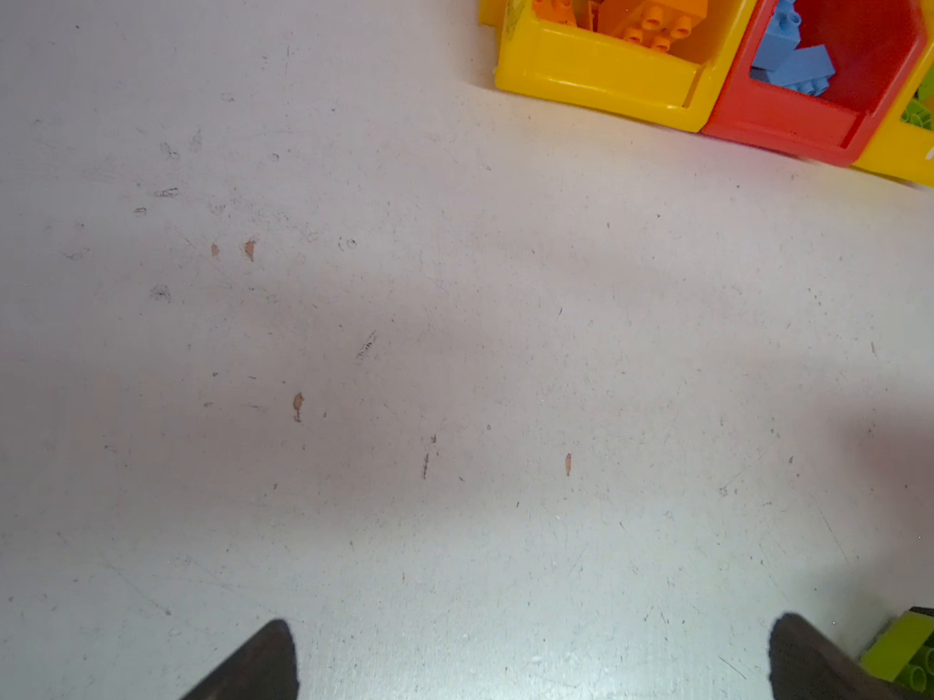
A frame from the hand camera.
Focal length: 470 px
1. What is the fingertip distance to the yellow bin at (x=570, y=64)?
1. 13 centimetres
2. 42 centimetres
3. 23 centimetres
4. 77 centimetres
3. 23 centimetres
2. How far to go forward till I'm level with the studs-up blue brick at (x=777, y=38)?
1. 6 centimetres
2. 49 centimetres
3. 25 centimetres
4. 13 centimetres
3. 25 centimetres
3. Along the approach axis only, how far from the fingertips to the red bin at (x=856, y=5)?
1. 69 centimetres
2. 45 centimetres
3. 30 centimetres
3. 30 centimetres
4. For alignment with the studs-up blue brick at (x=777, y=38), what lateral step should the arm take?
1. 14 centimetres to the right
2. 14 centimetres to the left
1. 14 centimetres to the right
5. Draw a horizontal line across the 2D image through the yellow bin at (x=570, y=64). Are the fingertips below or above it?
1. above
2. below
2. below
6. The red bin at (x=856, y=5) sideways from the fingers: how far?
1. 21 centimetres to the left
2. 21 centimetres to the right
2. 21 centimetres to the right
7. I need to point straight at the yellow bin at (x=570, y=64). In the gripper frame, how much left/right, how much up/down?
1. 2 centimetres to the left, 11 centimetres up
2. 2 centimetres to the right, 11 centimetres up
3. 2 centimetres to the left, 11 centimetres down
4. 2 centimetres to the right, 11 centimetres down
2. 2 centimetres to the right, 11 centimetres up
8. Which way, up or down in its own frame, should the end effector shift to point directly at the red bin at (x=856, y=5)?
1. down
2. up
2. up
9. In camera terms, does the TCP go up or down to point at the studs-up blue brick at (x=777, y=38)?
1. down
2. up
2. up
